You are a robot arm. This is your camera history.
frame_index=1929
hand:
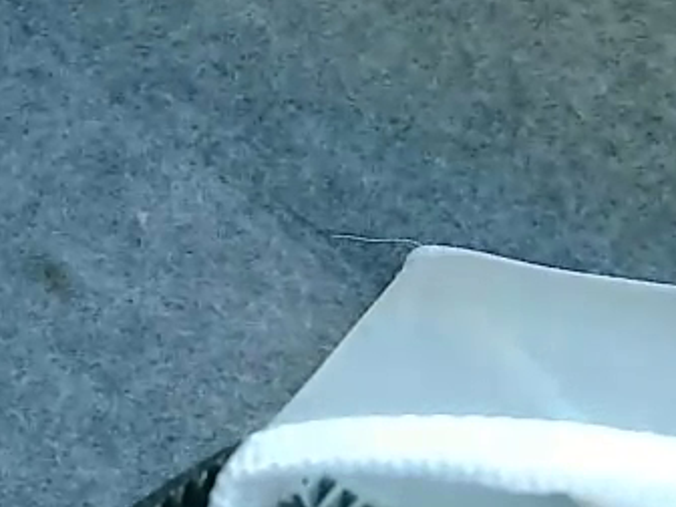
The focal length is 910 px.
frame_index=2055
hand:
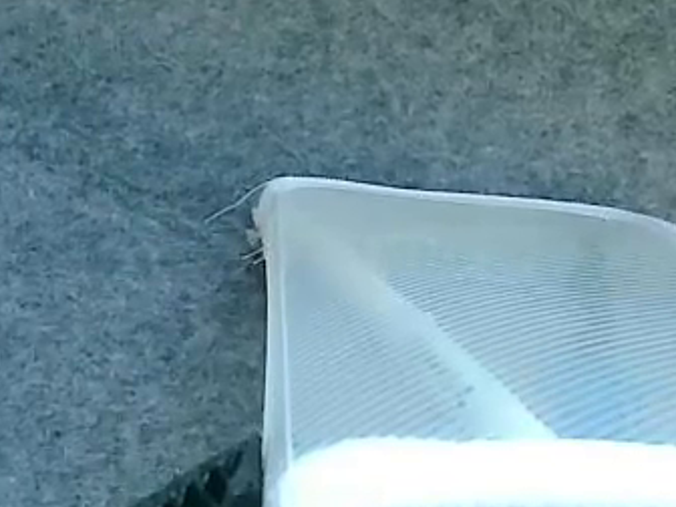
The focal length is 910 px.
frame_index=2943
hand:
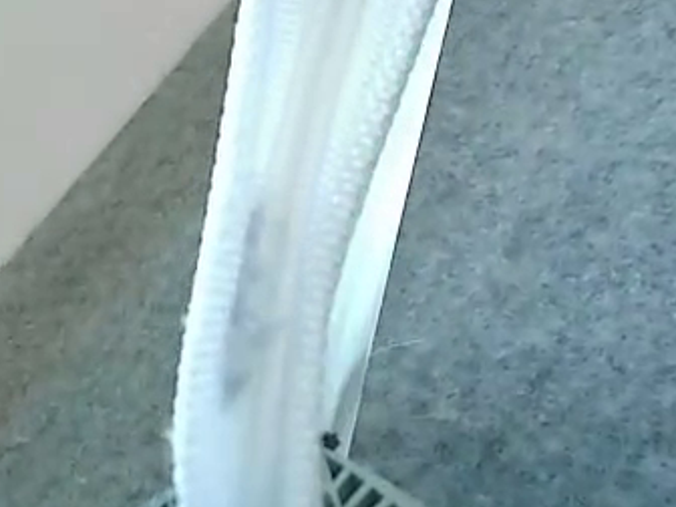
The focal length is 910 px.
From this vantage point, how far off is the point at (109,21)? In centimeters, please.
approximately 52.0 cm
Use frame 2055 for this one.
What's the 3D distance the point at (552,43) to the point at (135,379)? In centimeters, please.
approximately 17.1 cm
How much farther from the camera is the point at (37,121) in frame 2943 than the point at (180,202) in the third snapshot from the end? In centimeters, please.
21.7 cm
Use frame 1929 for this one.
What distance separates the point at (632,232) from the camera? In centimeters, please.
approximately 30.8 cm
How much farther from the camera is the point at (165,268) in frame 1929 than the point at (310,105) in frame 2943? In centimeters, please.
18.2 cm
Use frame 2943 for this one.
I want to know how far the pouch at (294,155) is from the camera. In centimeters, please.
approximately 9.6 cm
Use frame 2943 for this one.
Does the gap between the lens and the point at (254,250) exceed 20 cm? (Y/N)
N
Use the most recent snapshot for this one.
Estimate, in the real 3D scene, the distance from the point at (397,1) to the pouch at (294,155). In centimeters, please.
approximately 2.0 cm
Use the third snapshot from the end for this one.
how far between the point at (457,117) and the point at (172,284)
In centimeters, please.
approximately 11.2 cm
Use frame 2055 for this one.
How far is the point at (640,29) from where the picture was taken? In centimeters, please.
approximately 31.0 cm
